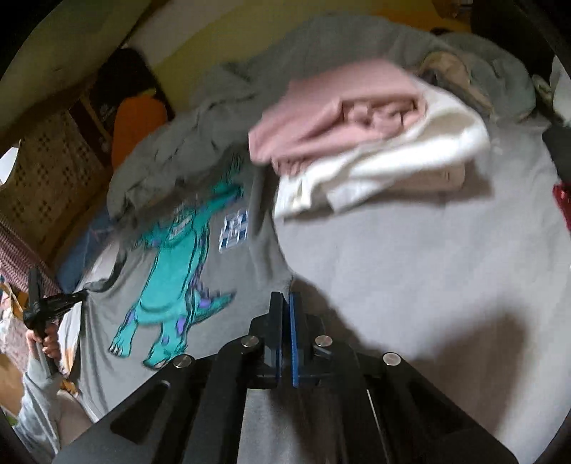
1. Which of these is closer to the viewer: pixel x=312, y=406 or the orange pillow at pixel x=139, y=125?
pixel x=312, y=406
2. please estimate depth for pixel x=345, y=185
18.3 cm
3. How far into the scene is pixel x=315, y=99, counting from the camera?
18.7 cm
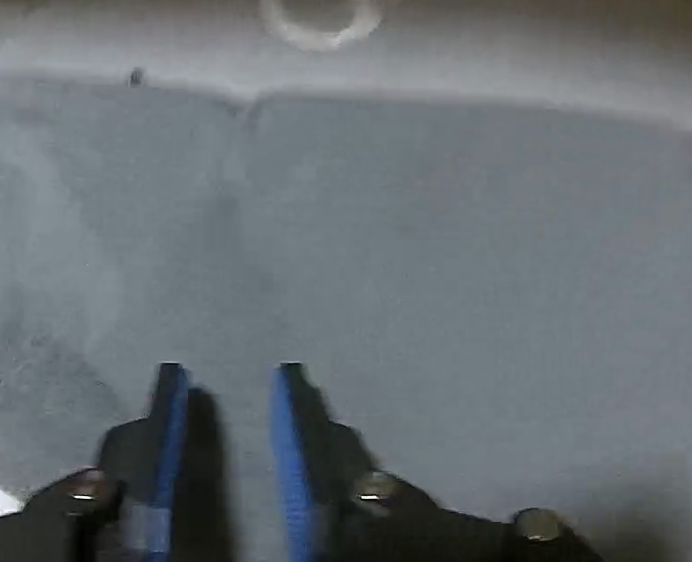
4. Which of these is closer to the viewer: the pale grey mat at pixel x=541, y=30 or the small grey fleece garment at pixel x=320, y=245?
the small grey fleece garment
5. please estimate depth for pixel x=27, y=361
14.0 cm
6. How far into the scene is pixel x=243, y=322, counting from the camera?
14.9 cm
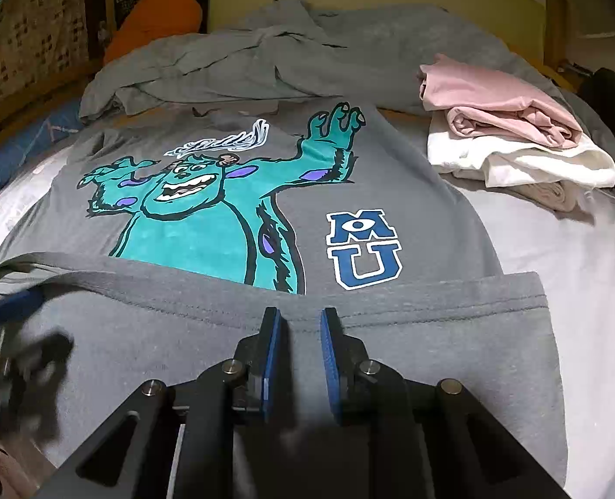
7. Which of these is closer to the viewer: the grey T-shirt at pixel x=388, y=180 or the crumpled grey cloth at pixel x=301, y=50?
the grey T-shirt
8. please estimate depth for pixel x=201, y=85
52.7 cm
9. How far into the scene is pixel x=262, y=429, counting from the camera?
8.8 cm
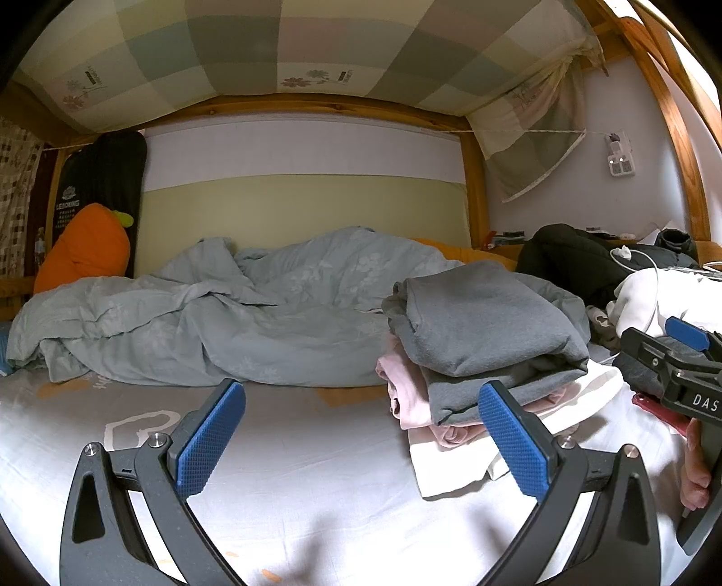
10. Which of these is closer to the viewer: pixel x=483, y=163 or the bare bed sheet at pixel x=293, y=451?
the bare bed sheet at pixel x=293, y=451
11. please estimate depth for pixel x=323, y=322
49.5 cm
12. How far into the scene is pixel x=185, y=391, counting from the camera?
37.9 cm
